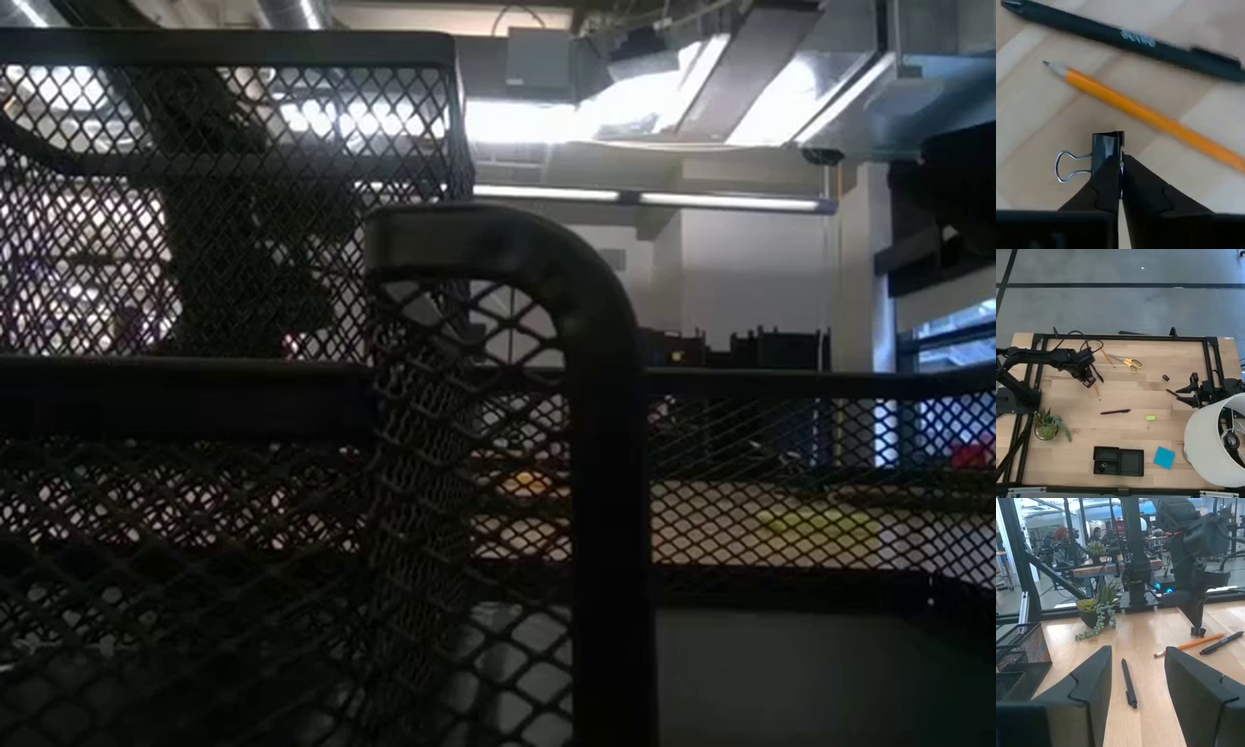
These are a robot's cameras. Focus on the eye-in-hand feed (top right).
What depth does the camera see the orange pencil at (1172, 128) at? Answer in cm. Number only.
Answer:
13.1
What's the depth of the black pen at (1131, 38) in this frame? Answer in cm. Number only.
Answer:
11.7
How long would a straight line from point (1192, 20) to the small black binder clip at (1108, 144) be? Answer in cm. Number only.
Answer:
8.5
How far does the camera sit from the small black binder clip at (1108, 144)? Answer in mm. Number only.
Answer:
116
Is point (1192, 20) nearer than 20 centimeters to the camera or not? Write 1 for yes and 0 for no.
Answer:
1
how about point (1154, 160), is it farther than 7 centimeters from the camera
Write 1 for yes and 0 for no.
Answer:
1
